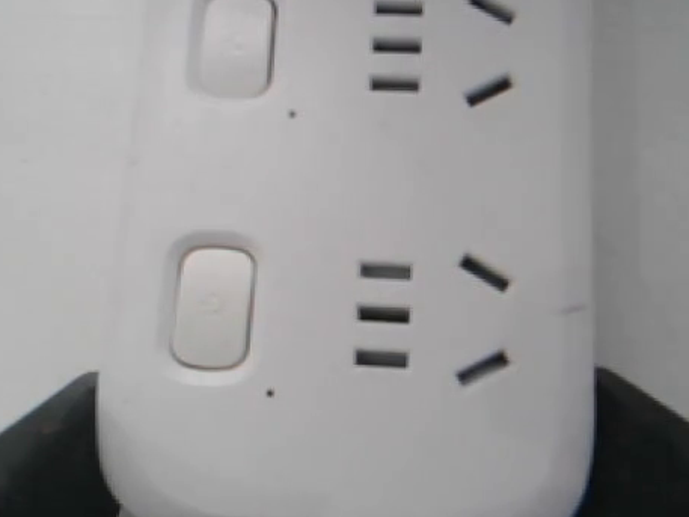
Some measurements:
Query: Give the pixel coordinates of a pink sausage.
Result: This photo doesn't show any pink sausage.
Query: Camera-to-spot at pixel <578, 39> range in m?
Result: The camera is 0.110 m from the spot at pixel <578, 39>.
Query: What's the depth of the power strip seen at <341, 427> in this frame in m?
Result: Roughly 0.097 m.
